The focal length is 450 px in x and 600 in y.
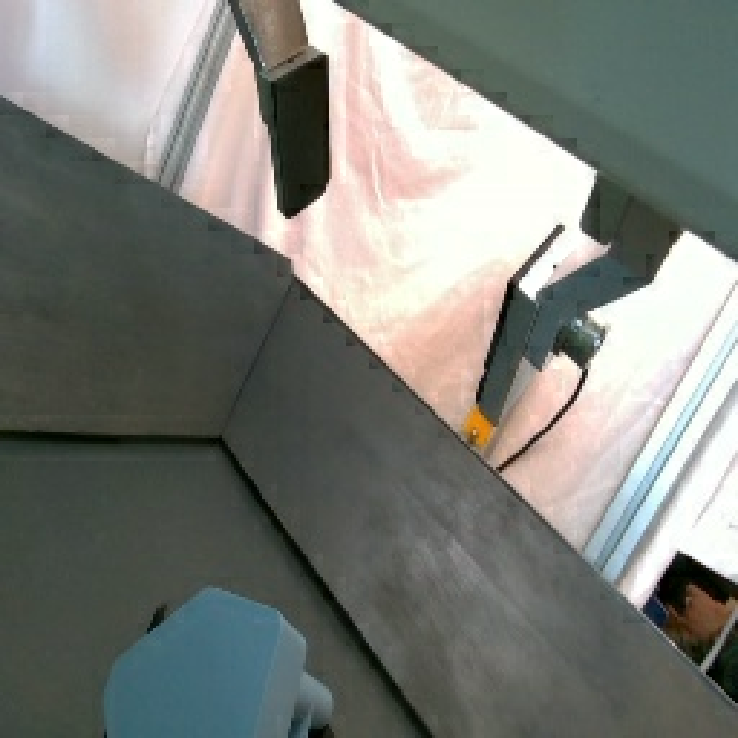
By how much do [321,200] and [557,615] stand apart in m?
0.610

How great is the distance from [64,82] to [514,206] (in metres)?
0.798

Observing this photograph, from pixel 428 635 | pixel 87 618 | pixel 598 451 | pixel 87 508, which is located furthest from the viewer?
pixel 598 451

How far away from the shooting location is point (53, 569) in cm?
29.4

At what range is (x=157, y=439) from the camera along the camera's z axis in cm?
46.1

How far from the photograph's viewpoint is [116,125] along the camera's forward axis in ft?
2.944

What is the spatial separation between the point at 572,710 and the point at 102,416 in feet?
1.497

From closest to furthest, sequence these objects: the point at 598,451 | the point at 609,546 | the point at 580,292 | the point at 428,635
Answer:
the point at 580,292 → the point at 428,635 → the point at 609,546 → the point at 598,451

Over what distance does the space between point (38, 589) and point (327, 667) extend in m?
0.214

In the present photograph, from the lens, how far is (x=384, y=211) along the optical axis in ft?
2.449

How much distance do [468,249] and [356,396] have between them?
239 millimetres

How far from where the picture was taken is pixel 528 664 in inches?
15.76

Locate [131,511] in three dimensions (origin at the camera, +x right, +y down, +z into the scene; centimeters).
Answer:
(-19.0, 8.7, 37.2)

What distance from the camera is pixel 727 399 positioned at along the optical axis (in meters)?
0.464

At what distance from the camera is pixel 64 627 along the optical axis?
0.272 metres

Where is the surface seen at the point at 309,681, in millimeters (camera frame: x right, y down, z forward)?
(-28, 128, 248)

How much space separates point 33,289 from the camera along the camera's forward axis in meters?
0.368

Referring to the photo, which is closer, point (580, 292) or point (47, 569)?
point (580, 292)

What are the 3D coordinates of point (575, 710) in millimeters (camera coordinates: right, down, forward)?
(184, 217, 382)

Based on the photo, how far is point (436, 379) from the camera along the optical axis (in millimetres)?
639

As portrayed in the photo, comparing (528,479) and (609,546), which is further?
(528,479)

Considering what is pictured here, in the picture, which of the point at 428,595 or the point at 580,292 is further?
the point at 428,595

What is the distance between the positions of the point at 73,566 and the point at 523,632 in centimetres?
37.2
